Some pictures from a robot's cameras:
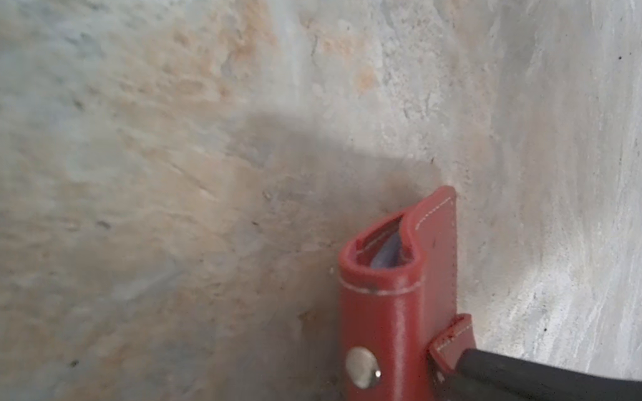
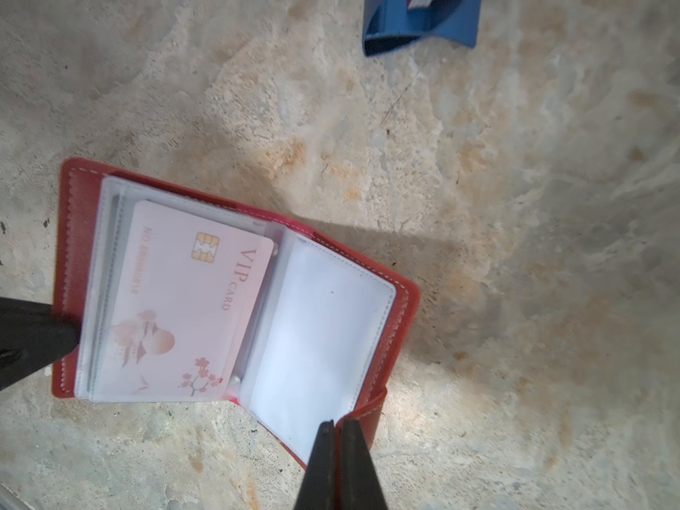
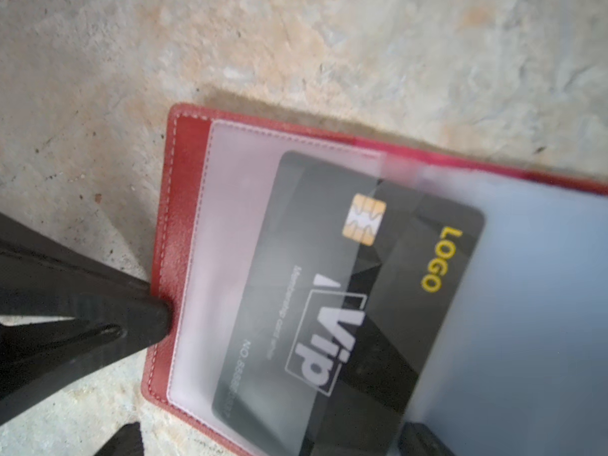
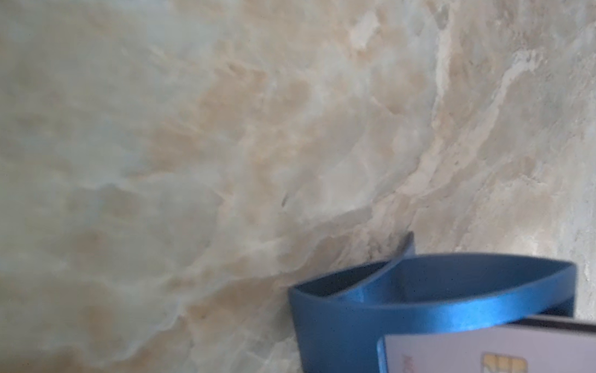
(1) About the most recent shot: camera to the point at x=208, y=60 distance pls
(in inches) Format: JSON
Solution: {"value_in": 2.8}
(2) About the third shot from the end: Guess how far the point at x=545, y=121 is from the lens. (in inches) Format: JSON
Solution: {"value_in": 4.5}
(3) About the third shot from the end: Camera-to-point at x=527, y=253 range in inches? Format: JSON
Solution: {"value_in": 4.6}
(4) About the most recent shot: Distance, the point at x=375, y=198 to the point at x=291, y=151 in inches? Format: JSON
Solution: {"value_in": 1.1}
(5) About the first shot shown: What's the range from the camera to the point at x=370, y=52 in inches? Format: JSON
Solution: {"value_in": 4.2}
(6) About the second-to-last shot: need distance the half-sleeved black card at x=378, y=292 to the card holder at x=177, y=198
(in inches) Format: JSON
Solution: {"value_in": 2.8}
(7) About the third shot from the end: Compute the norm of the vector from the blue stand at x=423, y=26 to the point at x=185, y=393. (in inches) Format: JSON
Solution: {"value_in": 7.4}
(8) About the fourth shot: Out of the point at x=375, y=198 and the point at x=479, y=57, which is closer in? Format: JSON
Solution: {"value": "point at x=375, y=198"}
